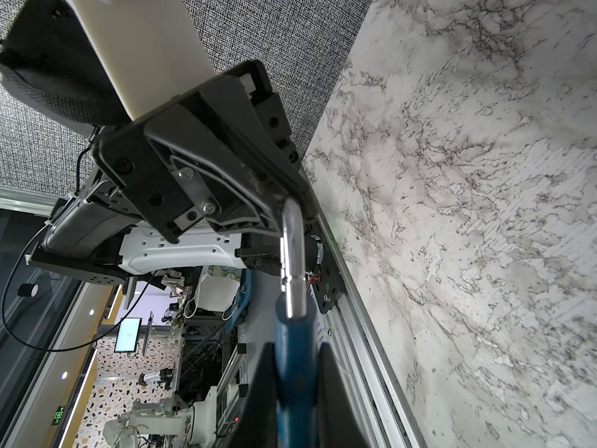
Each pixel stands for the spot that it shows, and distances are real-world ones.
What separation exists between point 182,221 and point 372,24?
1.644 feet

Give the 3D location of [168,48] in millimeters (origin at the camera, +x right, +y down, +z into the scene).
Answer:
(-62, -78, 117)

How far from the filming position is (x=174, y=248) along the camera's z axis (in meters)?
0.40

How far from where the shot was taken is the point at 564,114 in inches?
7.35

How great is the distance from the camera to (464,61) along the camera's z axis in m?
0.27

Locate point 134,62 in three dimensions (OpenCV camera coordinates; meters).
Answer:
(-0.074, -0.068, 0.112)

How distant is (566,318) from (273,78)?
0.61 m

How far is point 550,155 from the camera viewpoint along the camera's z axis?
0.19 metres

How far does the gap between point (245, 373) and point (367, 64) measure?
31.26 inches

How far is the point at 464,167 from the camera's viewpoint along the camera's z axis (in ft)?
0.82

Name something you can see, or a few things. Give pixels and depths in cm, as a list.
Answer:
- padlock (295, 349): 7.3 cm

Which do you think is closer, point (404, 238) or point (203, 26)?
point (404, 238)

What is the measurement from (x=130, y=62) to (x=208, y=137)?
0.172ft

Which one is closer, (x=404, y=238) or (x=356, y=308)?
(x=404, y=238)

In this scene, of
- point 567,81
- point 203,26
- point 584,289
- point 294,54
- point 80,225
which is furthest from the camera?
point 294,54

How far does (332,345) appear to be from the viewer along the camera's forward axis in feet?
1.29

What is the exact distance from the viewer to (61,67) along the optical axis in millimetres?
144

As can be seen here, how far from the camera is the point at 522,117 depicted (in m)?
0.21
